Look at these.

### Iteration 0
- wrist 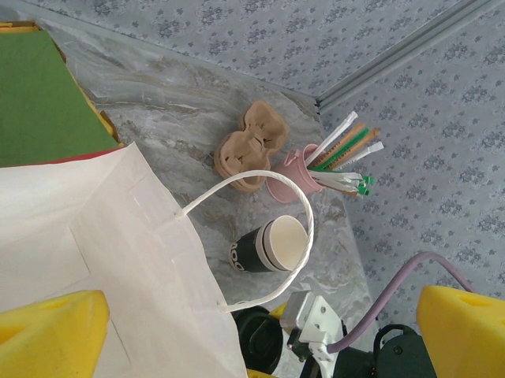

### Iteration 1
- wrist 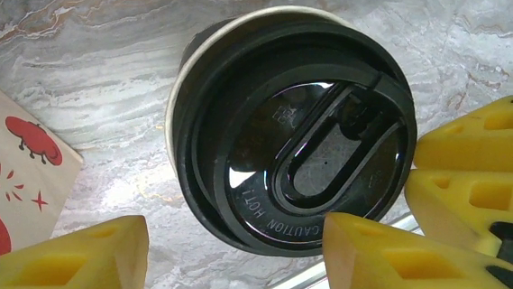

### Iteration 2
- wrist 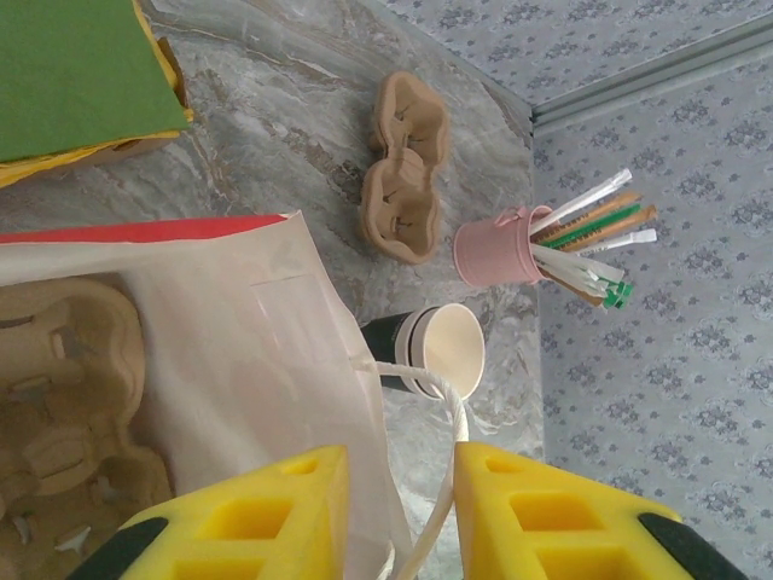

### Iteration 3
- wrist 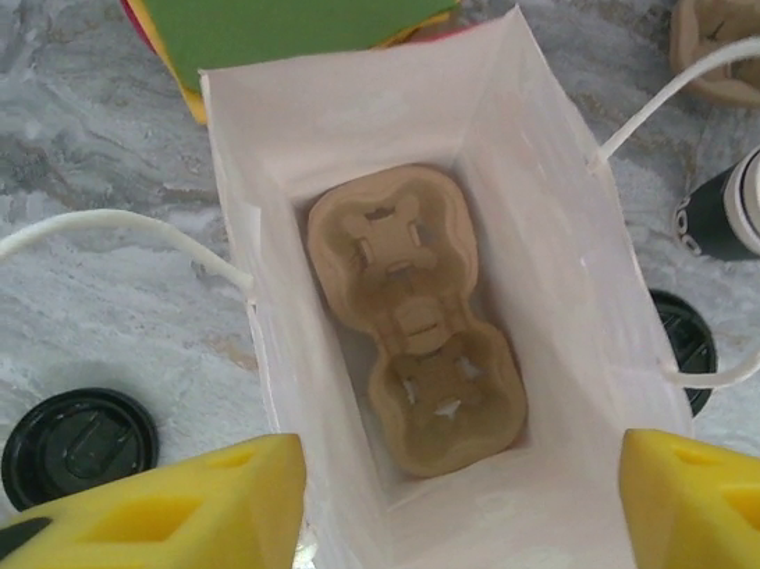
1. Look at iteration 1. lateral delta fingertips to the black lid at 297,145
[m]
Right 0.019 m
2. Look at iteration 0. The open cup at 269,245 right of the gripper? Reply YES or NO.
YES
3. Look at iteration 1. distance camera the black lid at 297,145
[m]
0.108 m
